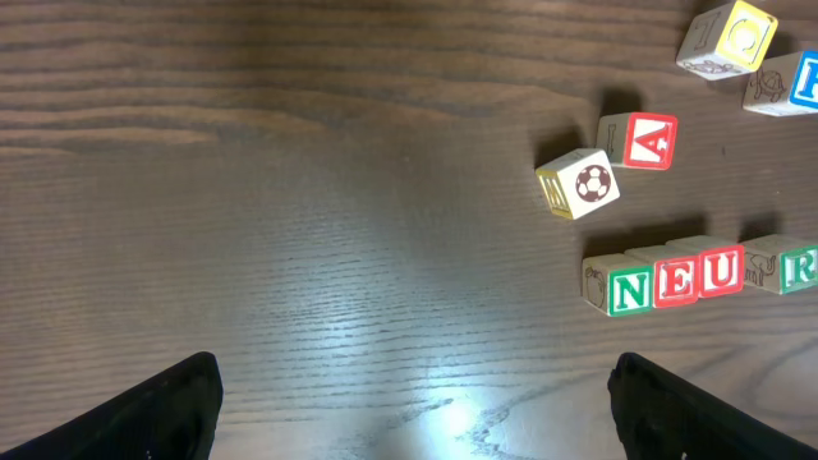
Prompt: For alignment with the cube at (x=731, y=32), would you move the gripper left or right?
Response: Right for the cube at (x=731, y=32).

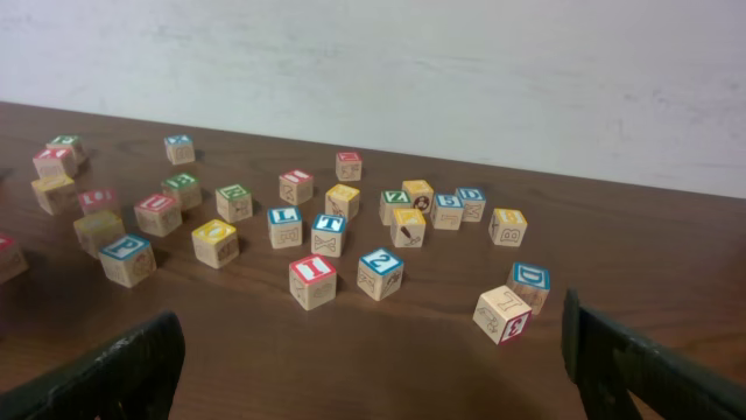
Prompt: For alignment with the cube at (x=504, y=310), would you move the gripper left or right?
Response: Right for the cube at (x=504, y=310).

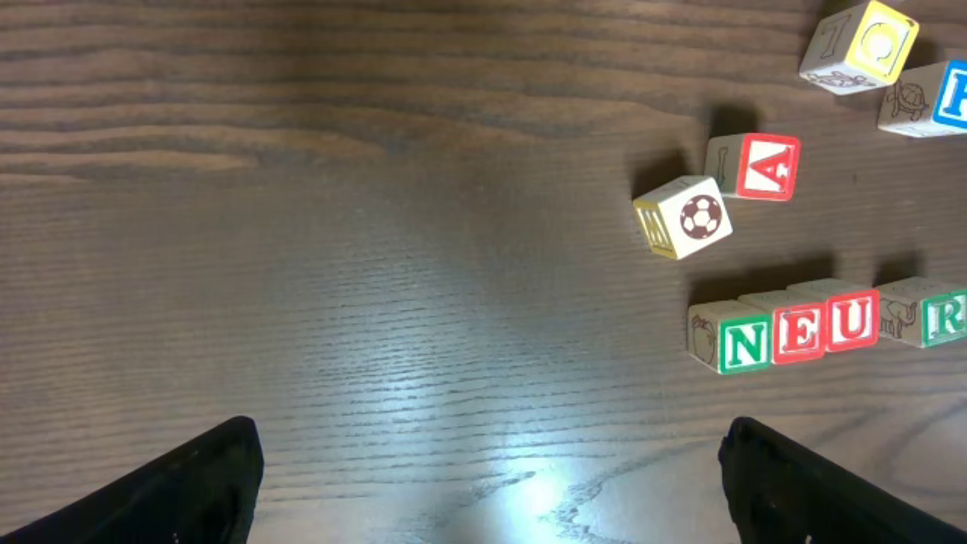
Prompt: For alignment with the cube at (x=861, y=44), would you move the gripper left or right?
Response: Right for the cube at (x=861, y=44).

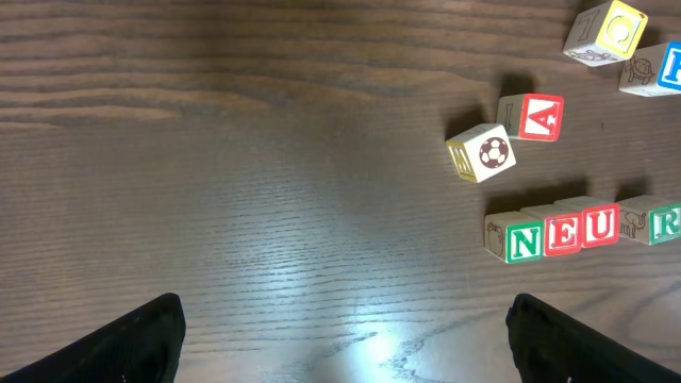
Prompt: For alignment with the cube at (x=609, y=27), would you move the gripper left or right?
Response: Right for the cube at (x=609, y=27).

